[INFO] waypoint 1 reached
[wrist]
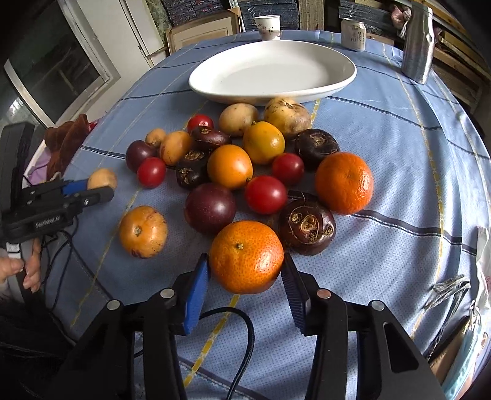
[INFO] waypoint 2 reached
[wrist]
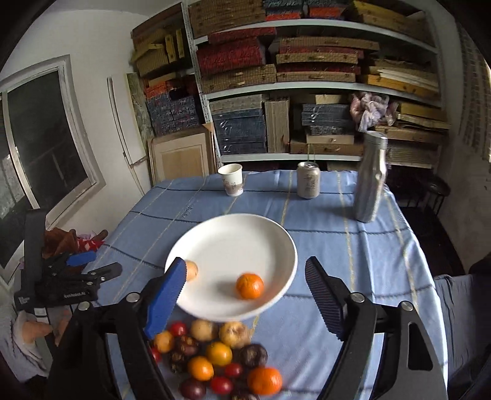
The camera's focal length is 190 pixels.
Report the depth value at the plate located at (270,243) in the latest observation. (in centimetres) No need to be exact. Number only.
39

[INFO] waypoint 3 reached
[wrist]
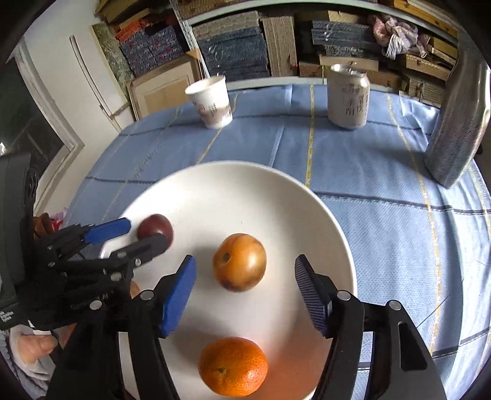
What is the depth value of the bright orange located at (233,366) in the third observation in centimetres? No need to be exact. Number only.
8

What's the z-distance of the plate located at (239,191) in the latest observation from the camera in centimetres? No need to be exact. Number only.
19

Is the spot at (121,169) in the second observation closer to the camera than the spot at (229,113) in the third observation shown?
nope

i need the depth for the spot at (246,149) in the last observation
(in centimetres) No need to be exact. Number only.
26

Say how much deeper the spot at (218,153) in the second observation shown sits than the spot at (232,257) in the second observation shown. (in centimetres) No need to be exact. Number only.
105

